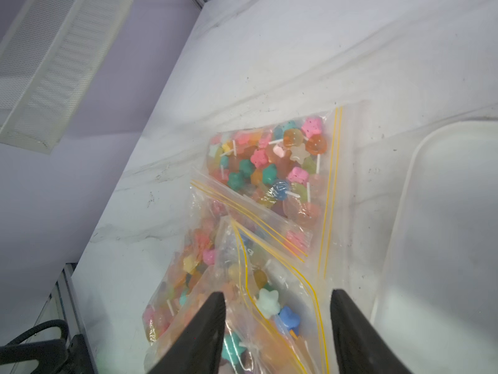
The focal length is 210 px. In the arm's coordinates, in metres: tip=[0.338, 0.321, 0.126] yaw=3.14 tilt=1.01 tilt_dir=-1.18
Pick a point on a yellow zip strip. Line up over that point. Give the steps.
Yellow zip strip: at (321, 334)
Where the gripper would land: (340, 295)
Offset right in the image ≈ -0.020 m
Offset up in the image ≈ -0.028 m
Image right, in the arm's axes = (cos(yaw), sin(yaw)) = (cos(3.14), sin(3.14)) = (-1.000, 0.002)
Image up, in the arm's axes = (-sin(yaw), cos(yaw)) = (-0.002, -1.000)
Move = offset right × image right + offset up × image up = -0.020 × (-1.000, 0.002) + (-0.028) × (-0.002, -1.000) = (0.020, 0.028) m
New position = tip + move = (0.338, 0.321) + (0.020, 0.028) = (0.358, 0.349) m
Length of the move = √(0.020² + 0.028²) = 0.034 m
Lined up already (within 0.02 m)? 0.034 ≥ 0.02, so no
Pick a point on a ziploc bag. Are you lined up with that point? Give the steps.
Ziploc bag: at (275, 323)
Where the gripper would land: (340, 295)
Offset right in the image ≈ -0.054 m
Offset up in the image ≈ -0.021 m
Image right, in the arm's axes = (cos(yaw), sin(yaw)) = (cos(3.14), sin(3.14)) = (-1.000, 0.002)
Image up, in the arm's axes = (-sin(yaw), cos(yaw)) = (-0.002, -1.000)
Move = offset right × image right + offset up × image up = -0.054 × (-1.000, 0.002) + (-0.021) × (-0.002, -1.000) = (0.054, 0.021) m
New position = tip + move = (0.338, 0.321) + (0.054, 0.021) = (0.392, 0.342) m
Length of the move = √(0.054² + 0.021²) = 0.058 m
Lined up (within 0.02 m)? 0.058 ≥ 0.02, so no
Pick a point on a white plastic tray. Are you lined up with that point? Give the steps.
White plastic tray: at (476, 299)
Where the gripper would land: (340, 295)
Offset right in the image ≈ 0.088 m
Offset up in the image ≈ 0.000 m
Image right, in the arm's axes = (cos(yaw), sin(yaw)) = (cos(3.14), sin(3.14)) = (-1.000, 0.002)
Image up, in the arm's axes = (-sin(yaw), cos(yaw)) = (-0.002, -1.000)
Move = offset right × image right + offset up × image up = 0.088 × (-1.000, 0.002) + 0.000 × (-0.002, -1.000) = (-0.088, 0.000) m
New position = tip + move = (0.338, 0.321) + (-0.088, 0.000) = (0.250, 0.321) m
Length of the move = √((-0.088)² + 0.000²) = 0.088 m
Lined up (within 0.02 m)? 0.088 ≥ 0.02, so no
